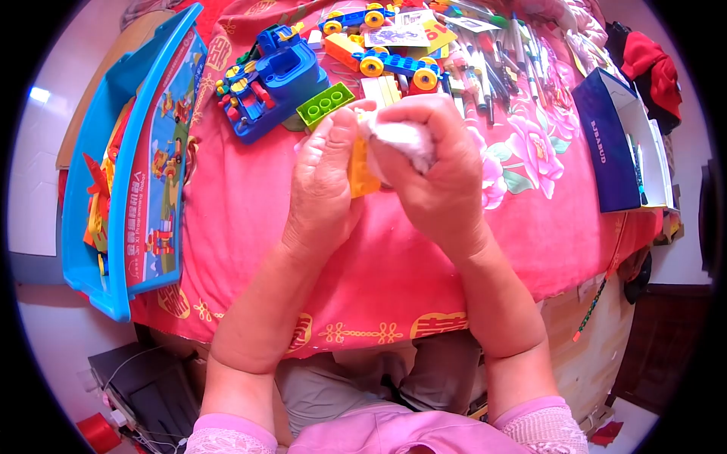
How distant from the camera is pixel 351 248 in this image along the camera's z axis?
230 mm

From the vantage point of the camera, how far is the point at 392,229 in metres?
0.235

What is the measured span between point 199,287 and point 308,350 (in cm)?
16.3

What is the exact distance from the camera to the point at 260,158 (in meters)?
0.253

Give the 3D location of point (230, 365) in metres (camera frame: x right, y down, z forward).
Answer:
(-0.142, 0.155, 0.181)

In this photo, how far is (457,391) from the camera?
27.8 cm

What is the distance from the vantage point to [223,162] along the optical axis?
0.250m

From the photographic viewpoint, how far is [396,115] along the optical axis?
0.135 m

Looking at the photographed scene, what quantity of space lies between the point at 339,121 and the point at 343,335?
0.220 meters

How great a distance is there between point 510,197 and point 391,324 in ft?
0.654

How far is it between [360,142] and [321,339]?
21.4cm

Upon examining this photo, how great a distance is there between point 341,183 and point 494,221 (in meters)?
0.185

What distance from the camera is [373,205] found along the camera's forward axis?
9.27 inches

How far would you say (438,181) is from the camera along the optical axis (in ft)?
0.456

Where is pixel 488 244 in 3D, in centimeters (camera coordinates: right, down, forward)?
(10.2, 2.0, 16.9)

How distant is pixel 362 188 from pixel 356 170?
1.6 centimetres

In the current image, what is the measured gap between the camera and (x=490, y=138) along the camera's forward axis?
0.826ft

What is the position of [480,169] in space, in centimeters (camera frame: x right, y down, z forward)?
(7.3, -3.1, 13.0)
